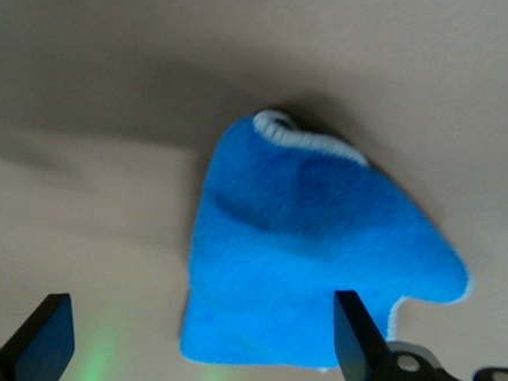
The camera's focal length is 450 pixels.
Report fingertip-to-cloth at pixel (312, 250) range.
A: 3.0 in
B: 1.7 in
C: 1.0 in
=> B: 1.7 in
